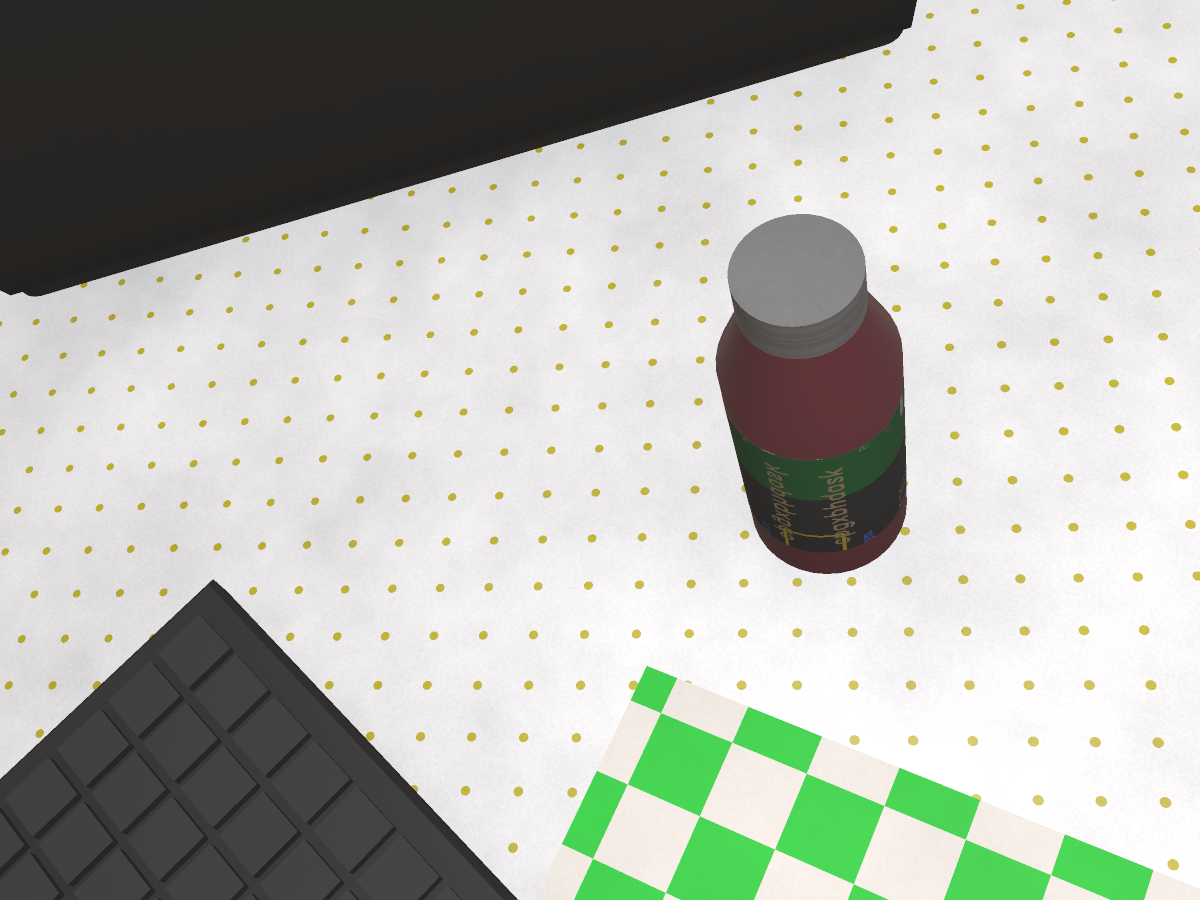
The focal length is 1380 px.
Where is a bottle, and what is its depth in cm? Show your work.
Position in the image: (814, 395)
Edges: (722, 397), (903, 390)
Size in pixels = √((903 - 722)² + (397 - 390)²) = 181 px
True size ≈ 4.3 cm
Depth = focal length · true size / size in pixels = 1380 · 4.3 / 181 = 32.8 cm
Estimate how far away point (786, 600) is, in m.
0.39
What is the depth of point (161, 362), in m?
0.48
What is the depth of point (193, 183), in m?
0.45
